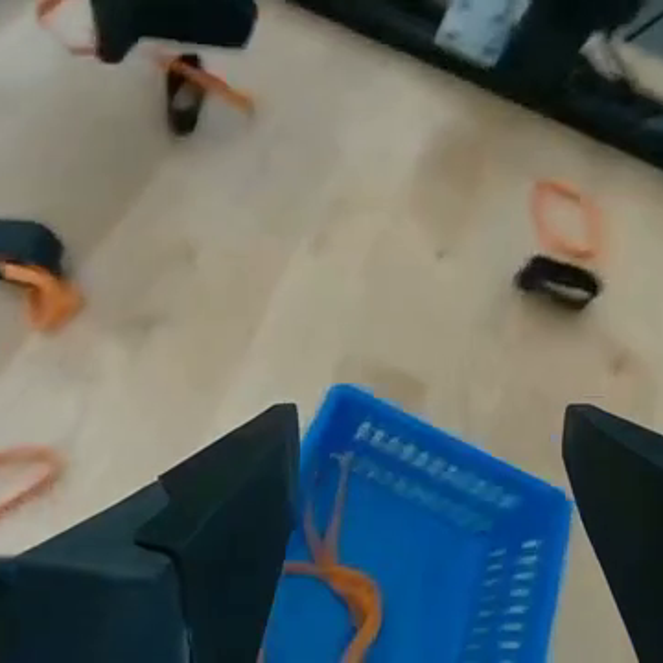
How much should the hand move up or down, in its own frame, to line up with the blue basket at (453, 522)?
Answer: Shift 12.3 cm down to line up.
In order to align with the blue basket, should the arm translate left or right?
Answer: Right.
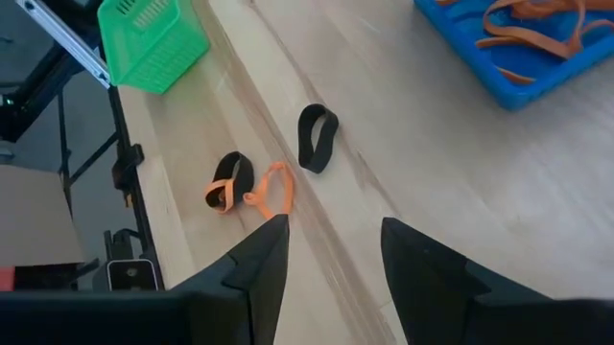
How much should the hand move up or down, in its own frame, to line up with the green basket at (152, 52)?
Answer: Shift 6.3 cm up to line up.
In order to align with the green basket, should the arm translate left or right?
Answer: Left.
